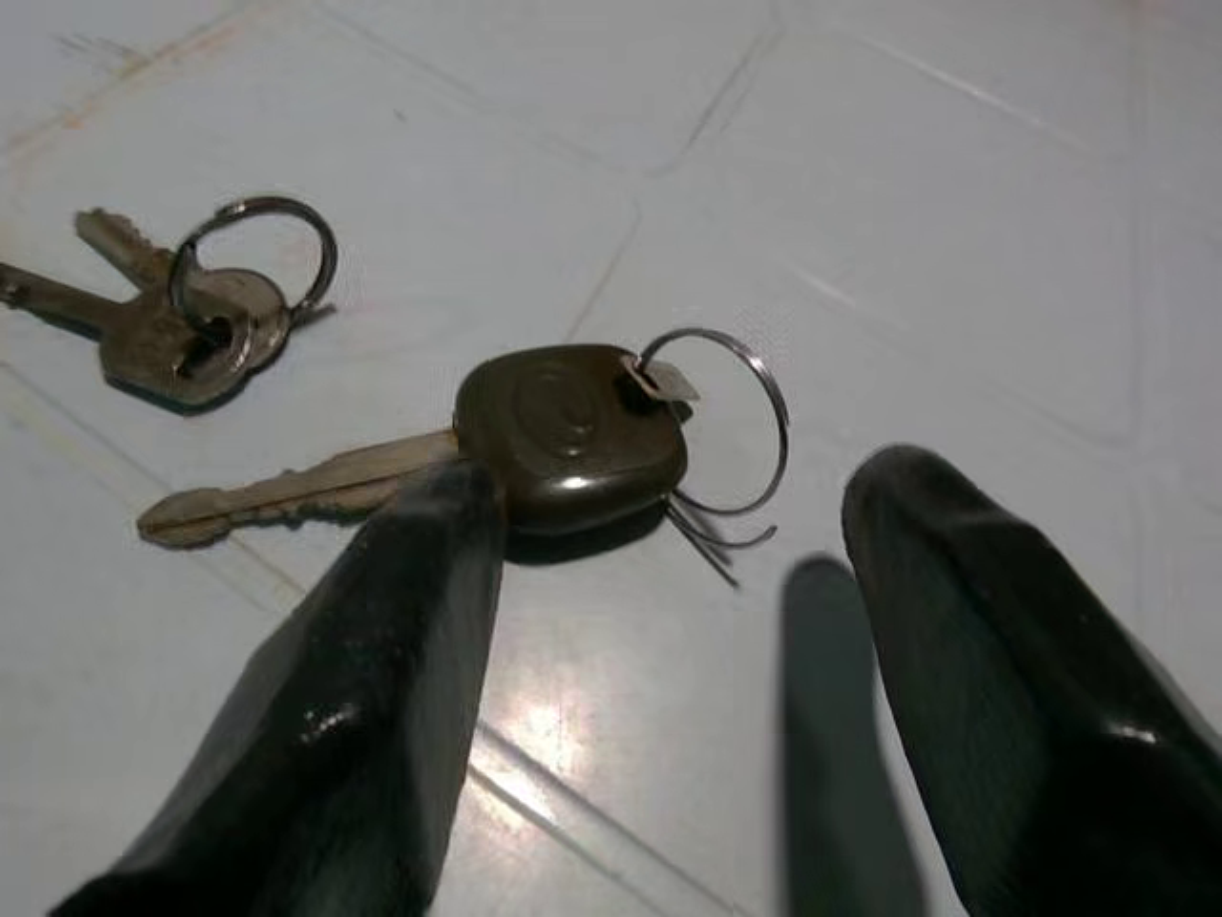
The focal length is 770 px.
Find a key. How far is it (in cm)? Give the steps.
Location: (583, 449)
Edge pixels: (139, 523), (674, 416)
Size in the image = √((674 - 139)² + (523 - 416)²) = 546 px
Real size ≈ 7.6 cm
Depth = focal length × real size / size in the image = 770 × 7.6 / 546 = 10.7 cm
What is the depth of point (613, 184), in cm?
16.3
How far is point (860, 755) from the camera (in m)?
0.104
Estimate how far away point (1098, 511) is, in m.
0.136
